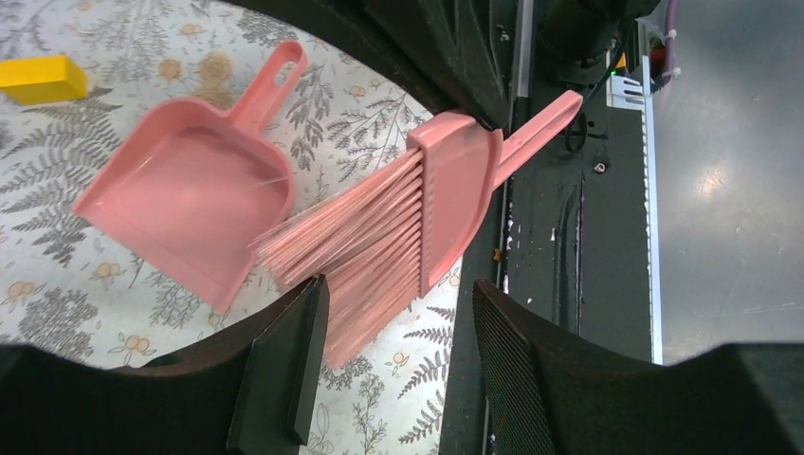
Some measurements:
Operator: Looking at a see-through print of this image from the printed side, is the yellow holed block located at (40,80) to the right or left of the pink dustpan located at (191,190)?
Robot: Left.
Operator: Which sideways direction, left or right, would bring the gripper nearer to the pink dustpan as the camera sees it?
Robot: Left.
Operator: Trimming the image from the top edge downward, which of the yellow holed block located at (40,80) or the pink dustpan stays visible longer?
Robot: The pink dustpan.
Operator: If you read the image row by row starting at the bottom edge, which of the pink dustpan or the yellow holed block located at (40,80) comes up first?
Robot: The pink dustpan.
